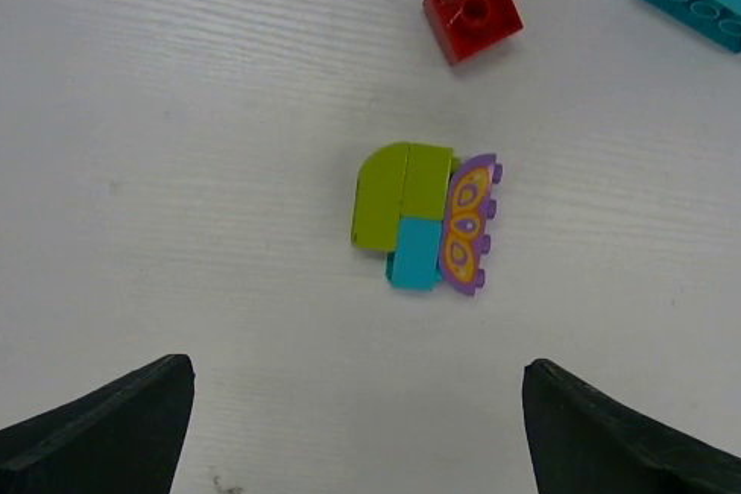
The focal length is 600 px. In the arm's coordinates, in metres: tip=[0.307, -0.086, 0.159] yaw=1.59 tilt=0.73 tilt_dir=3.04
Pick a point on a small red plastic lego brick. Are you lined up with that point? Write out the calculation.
Small red plastic lego brick: pixel (469, 11)
Going straight down, the gripper lands at: (333, 291)
Gap right in the image ≈ 0.058 m
Gap up in the image ≈ 0.122 m
Image right, in the arm's axes = (cos(yaw), sin(yaw)) = (cos(1.59), sin(1.59)) = (-0.019, 1.000)
Image up, in the arm's axes = (-sin(yaw), cos(yaw)) = (-1.000, -0.019)
Move = gap right × image right + gap up × image up = 0.058 × (-0.019, 1.000) + 0.122 × (-1.000, -0.019) = (-0.123, 0.056) m
New position = tip + move = (0.307, -0.086) + (-0.123, 0.056) = (0.184, -0.030) m
Distance to move = √((-0.123)² + 0.056²) = 0.135 m
Lined up (within 0.02 m)? 0.135 ≥ 0.02, so no
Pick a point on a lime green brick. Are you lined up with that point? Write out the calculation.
Lime green brick: pixel (430, 163)
Going straight down, the gripper lands at: (333, 291)
Gap right in the image ≈ 0.041 m
Gap up in the image ≈ 0.058 m
Image right, in the arm's axes = (cos(yaw), sin(yaw)) = (cos(1.59), sin(1.59)) = (-0.019, 1.000)
Image up, in the arm's axes = (-sin(yaw), cos(yaw)) = (-1.000, -0.019)
Move = gap right × image right + gap up × image up = 0.041 × (-0.019, 1.000) + 0.058 × (-1.000, -0.019) = (-0.059, 0.040) m
New position = tip + move = (0.307, -0.086) + (-0.059, 0.040) = (0.248, -0.046) m
Distance to move = √((-0.059)² + 0.040²) = 0.071 m
Lined up (within 0.02 m)? 0.071 ≥ 0.02, so no
